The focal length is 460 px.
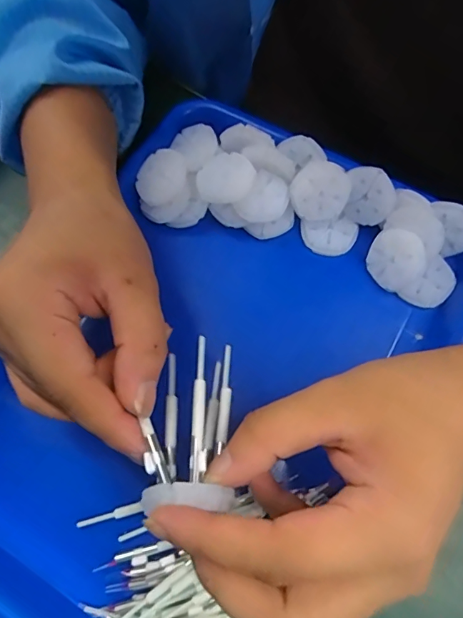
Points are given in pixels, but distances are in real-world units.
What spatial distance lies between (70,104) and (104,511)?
23.1 centimetres

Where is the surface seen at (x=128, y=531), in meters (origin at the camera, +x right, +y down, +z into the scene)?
(-0.057, 0.123, 0.252)

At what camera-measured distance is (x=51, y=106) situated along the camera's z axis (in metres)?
0.261

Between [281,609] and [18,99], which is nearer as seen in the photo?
[281,609]

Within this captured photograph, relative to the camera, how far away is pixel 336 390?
19.1cm

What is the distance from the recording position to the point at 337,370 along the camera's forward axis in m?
0.319

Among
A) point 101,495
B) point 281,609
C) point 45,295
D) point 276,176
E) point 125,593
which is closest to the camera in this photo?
point 281,609

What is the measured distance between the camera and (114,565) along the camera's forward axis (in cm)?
24.4

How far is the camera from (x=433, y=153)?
37.2cm

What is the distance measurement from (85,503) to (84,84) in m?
0.246

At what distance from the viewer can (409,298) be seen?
0.297 m

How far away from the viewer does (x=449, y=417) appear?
0.617 feet

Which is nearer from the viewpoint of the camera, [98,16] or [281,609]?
[281,609]

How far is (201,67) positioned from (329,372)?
0.250m

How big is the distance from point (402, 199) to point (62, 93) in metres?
0.214

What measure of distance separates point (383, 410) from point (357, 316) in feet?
0.474

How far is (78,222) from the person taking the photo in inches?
8.25

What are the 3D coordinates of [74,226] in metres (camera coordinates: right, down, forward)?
(-0.071, -0.038, 0.207)

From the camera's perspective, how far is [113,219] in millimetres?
221

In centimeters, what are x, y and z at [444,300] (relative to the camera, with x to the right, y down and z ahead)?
(13.8, -0.5, 29.4)

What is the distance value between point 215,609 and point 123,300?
16.2cm

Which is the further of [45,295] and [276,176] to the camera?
[276,176]

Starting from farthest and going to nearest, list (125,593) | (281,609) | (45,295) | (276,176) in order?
(276,176), (125,593), (45,295), (281,609)
